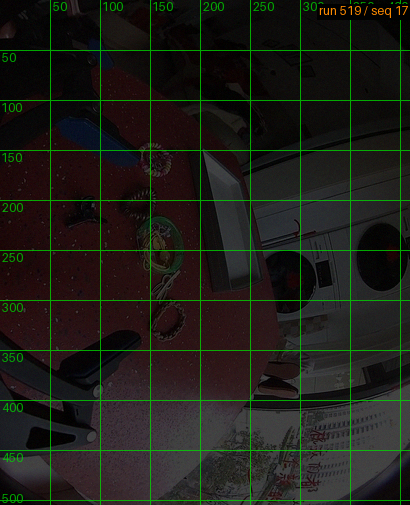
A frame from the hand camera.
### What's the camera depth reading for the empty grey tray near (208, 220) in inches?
13.6

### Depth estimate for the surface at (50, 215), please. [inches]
5.5

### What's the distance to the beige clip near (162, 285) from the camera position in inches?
9.4

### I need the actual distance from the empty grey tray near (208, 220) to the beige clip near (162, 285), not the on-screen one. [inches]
6.2

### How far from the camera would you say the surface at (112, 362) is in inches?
2.9

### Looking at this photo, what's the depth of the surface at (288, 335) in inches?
53.2

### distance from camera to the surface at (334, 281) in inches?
44.9

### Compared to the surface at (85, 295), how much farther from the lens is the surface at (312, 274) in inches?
43.1

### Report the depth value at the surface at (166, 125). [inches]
13.8

